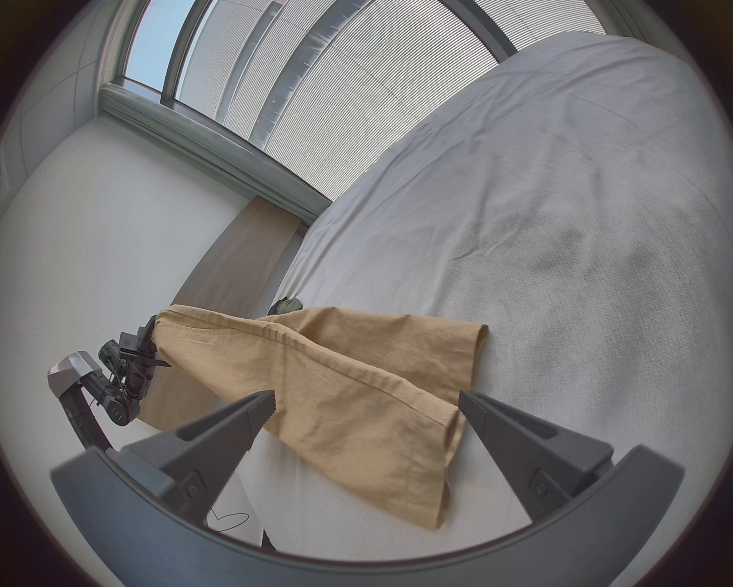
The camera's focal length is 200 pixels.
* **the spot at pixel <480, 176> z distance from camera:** 23.2 centimeters
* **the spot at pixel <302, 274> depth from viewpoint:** 78.2 centimeters
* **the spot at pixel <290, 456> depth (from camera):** 26.5 centimeters
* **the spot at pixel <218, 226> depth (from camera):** 105.0 centimeters
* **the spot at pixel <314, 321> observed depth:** 25.8 centimeters
